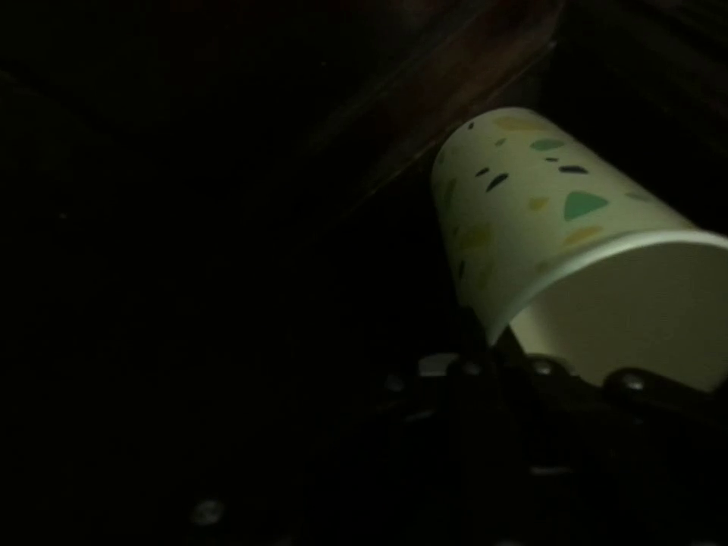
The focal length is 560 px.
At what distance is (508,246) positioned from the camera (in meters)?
0.154

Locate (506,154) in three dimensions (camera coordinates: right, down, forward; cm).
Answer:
(4.7, -4.0, 18.4)

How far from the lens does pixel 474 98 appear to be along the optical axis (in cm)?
22.7

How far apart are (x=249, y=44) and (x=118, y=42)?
0.140ft

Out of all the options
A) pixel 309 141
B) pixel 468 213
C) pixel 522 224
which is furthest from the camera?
pixel 309 141

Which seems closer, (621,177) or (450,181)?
(621,177)

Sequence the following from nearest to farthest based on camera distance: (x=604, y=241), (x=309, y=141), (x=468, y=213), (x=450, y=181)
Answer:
(x=604, y=241), (x=468, y=213), (x=450, y=181), (x=309, y=141)

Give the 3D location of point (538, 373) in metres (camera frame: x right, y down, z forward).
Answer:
(0.039, 0.022, 0.122)

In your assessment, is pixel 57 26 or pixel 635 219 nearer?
pixel 635 219

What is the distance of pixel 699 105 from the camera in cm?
15.0

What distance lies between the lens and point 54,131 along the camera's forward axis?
19.2 cm

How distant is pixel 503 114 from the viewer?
0.214 m

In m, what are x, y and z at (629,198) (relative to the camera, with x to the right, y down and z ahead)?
(0.072, -0.020, 0.149)

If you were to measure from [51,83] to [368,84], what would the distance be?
0.112 m

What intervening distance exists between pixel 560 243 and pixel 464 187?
2.19 inches

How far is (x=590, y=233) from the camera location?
13.8 cm

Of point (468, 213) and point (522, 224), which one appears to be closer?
point (522, 224)

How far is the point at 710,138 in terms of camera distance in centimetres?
14.7

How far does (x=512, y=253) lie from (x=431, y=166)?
100 millimetres

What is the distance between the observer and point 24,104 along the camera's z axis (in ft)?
0.620

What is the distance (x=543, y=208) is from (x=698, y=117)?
4.9 cm

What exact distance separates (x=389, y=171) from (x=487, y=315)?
0.110 meters

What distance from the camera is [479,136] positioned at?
204mm
